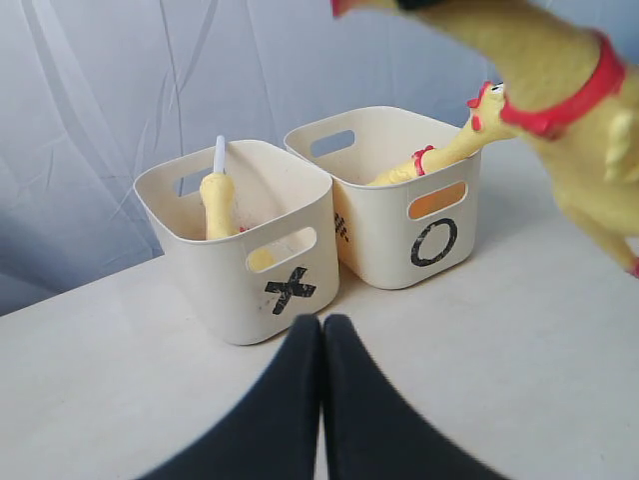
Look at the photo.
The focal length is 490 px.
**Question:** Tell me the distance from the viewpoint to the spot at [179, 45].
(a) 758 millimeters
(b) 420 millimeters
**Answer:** a

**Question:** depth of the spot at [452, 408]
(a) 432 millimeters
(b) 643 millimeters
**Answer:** a

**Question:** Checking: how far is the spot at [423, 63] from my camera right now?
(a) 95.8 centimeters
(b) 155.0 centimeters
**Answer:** a

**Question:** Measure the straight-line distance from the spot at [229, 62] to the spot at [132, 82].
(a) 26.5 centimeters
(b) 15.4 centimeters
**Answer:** b

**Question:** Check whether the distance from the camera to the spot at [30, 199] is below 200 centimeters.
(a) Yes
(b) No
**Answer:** a

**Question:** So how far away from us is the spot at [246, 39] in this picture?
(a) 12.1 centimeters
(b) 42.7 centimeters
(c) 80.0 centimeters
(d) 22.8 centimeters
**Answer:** c

